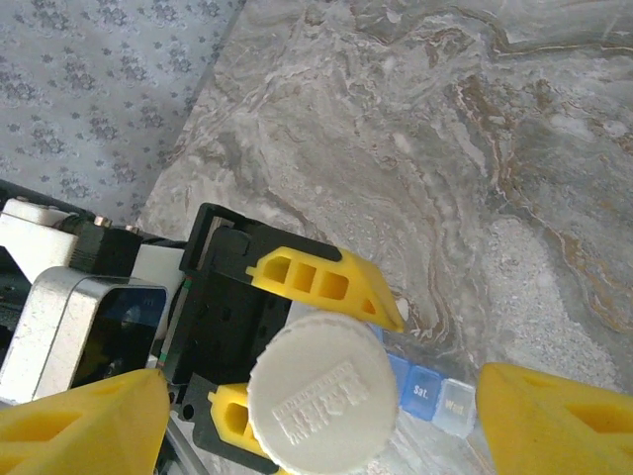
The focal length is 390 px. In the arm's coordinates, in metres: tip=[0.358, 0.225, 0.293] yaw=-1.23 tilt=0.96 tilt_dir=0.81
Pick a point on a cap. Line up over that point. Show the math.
Cap: at (321, 385)
Spot straight below the gripper: (346, 384)
Gap right in the picture ≈ -0.006 m
Gap up in the picture ≈ 0.000 m
Picture right, in the arm's axes = (cos(yaw), sin(yaw)) = (cos(-1.23), sin(-1.23)) = (0.334, -0.942)
Picture up, in the arm's axes = (-sin(yaw), cos(yaw)) = (0.942, 0.334)
Move = gap right · picture right + gap up · picture up = -0.006 · (0.334, -0.942) + 0.000 · (0.942, 0.334) = (-0.002, 0.006) m
Goal = tip + move = (0.358, 0.225) + (-0.002, 0.006) = (0.356, 0.231) m
Length of the move = √((-0.002)² + 0.006²) = 0.006 m
Lined up before the move (within 0.02 m)? 0.006 < 0.02, so yes
